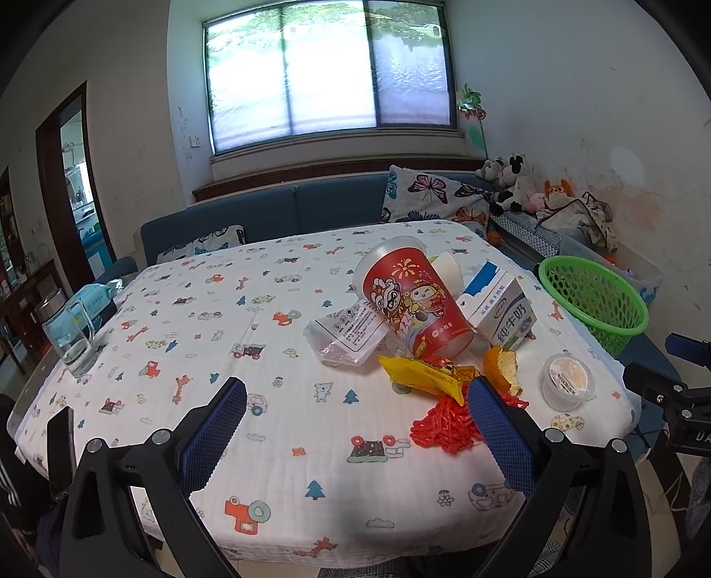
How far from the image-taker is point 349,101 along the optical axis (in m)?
1.747

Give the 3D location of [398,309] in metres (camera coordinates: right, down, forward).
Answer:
(0.040, 0.006, 0.244)

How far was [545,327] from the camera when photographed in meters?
0.331

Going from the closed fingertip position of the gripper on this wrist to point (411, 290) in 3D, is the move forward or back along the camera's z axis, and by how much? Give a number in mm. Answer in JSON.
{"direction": "forward", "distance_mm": 110}

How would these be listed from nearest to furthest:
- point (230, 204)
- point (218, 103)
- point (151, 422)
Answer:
point (151, 422) < point (230, 204) < point (218, 103)

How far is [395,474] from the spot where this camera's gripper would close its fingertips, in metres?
0.137

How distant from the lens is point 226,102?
1.608 metres

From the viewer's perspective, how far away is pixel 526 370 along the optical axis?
27.6cm

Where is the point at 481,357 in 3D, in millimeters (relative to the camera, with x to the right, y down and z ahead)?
(130, 56, 256)

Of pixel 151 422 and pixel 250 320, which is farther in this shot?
pixel 250 320

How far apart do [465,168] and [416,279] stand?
1785 mm

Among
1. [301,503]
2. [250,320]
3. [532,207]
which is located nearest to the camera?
[301,503]

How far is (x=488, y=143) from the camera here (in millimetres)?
1508

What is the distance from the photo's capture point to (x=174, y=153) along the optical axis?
4.054ft

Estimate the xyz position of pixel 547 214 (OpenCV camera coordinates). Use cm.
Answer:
(91.4, -41.7, 101.5)

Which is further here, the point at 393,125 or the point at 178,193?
the point at 393,125

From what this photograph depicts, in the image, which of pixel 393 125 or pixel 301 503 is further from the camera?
pixel 393 125

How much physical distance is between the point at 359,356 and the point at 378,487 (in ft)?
0.444

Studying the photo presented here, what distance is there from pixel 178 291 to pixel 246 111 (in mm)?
1958

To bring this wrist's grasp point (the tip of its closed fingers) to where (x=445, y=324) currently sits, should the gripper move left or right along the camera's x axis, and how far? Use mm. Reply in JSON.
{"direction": "right", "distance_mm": 76}

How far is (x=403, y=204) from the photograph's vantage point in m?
1.313

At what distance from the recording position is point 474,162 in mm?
1599

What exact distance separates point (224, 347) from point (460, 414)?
32.3 centimetres

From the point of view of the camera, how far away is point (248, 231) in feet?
4.623

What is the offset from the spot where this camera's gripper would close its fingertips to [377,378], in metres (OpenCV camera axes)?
(0.026, 0.049, 0.167)

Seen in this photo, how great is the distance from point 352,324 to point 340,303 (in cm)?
13.0

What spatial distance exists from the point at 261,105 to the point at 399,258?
223.4 centimetres
